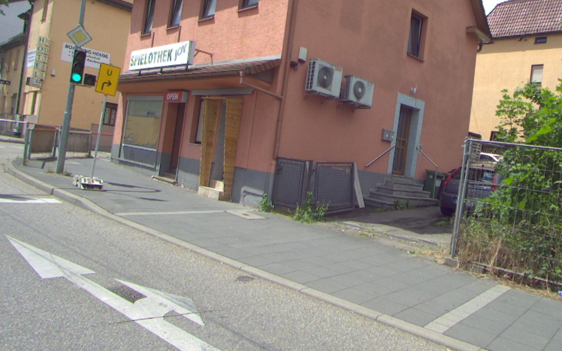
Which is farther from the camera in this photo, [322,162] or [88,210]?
[322,162]

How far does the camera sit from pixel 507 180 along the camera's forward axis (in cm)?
719

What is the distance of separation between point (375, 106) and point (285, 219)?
4.84 meters

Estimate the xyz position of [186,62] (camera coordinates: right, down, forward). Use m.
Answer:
(-2.44, -2.89, 12.50)

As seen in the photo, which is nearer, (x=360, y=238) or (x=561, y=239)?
(x=561, y=239)

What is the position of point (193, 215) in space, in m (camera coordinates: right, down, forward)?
(-1.64, 0.73, 9.25)

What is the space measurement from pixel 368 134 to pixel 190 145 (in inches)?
202

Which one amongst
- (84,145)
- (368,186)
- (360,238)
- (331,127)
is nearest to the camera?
(360,238)

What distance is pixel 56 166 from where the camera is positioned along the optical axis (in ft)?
49.9

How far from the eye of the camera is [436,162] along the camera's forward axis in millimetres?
14870

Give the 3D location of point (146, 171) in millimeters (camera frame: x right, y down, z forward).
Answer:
(-4327, -153, 15914)

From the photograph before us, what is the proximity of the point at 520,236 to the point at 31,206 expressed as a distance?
8.16 metres

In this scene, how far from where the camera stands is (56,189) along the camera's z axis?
33.2ft

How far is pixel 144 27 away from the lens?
17440 mm

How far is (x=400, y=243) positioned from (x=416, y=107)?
6694mm

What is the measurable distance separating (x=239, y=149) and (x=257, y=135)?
765mm

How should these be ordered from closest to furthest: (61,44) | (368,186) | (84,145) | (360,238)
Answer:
(360,238)
(368,186)
(84,145)
(61,44)

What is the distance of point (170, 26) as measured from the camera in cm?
1575

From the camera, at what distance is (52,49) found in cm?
2732

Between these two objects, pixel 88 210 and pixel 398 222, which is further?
pixel 398 222

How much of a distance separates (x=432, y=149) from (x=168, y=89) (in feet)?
28.2

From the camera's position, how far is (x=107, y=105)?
29537mm

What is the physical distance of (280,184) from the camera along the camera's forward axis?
10.9m
